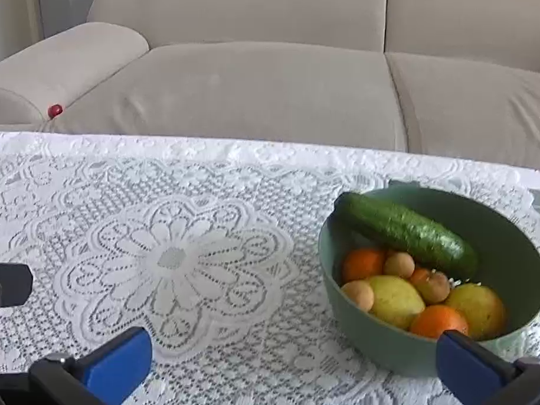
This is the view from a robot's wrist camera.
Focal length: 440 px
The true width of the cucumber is 3.6 cm.
